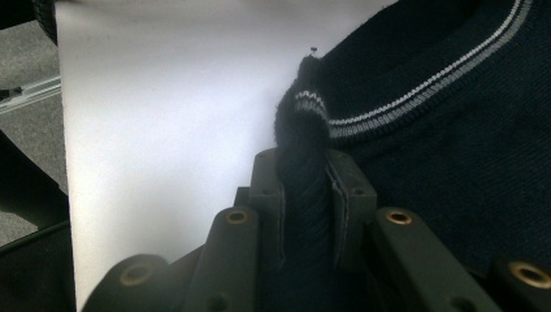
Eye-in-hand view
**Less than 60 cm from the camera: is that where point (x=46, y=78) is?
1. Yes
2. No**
2

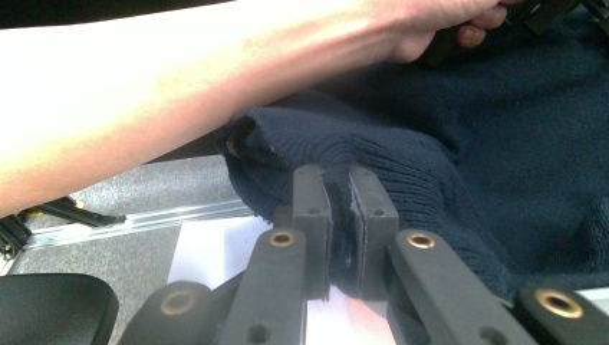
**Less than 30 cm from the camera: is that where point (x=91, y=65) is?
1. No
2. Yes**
2

